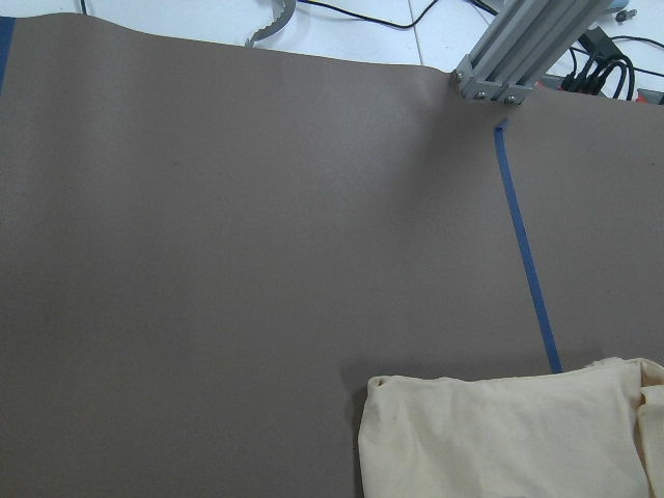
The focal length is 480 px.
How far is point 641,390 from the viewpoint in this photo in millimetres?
351

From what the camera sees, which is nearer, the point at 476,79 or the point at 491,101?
the point at 476,79

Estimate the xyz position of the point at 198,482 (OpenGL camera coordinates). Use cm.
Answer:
(-7.4, -12.9, -26.8)

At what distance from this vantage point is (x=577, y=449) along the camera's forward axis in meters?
0.317

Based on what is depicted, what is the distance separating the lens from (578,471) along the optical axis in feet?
1.027

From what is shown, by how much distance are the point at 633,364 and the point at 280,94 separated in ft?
1.110

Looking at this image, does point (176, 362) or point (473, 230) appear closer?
point (176, 362)

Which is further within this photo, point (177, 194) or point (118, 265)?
point (177, 194)

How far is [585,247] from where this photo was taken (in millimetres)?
417

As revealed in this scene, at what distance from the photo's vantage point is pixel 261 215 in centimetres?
34.1

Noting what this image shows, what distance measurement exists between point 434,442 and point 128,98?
1.029ft

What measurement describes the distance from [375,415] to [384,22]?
49.7 centimetres

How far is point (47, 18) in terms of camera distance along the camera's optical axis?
35.2cm

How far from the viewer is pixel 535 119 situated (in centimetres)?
46.0

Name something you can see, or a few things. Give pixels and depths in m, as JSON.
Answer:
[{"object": "aluminium post", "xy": [508, 53], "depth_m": 0.401}]

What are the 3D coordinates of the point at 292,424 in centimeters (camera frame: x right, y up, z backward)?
(-2.5, -10.6, -29.4)

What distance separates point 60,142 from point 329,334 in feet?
0.721

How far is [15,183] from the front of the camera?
302mm
